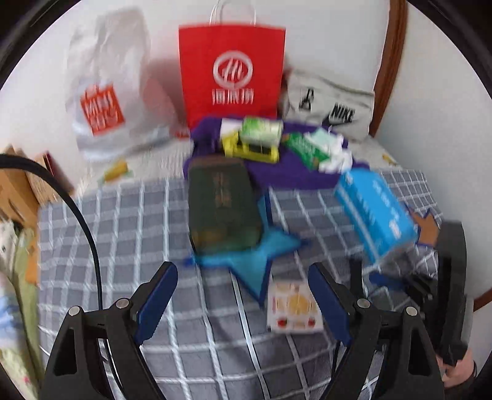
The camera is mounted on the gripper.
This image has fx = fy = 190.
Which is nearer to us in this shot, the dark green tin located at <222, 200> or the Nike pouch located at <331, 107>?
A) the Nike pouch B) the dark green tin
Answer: B) the dark green tin
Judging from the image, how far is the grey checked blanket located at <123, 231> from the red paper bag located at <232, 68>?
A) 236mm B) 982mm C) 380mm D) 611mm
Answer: C) 380mm
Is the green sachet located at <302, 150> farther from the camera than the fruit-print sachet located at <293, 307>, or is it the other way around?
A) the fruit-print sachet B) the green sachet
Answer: B) the green sachet
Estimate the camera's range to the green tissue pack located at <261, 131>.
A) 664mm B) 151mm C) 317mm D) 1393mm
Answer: C) 317mm
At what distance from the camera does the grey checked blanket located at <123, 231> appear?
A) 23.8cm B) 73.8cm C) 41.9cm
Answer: A) 23.8cm
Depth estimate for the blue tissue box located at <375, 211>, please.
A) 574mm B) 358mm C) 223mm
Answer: C) 223mm
